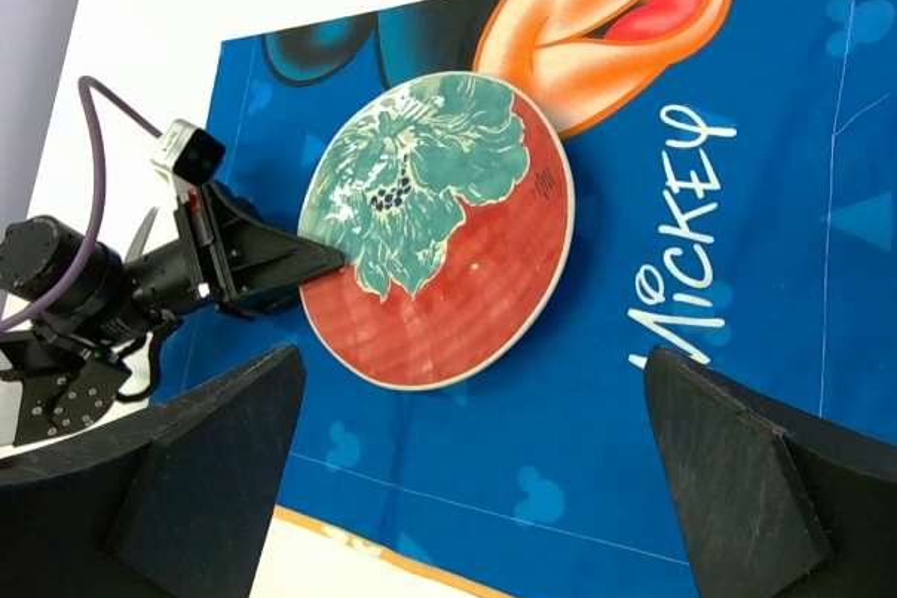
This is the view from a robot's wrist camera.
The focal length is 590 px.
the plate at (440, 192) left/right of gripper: Left
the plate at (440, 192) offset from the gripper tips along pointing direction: 0.232 m
